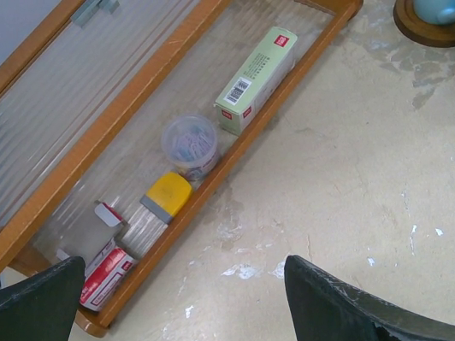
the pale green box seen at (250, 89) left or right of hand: Right
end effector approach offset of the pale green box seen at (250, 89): 24.9 cm
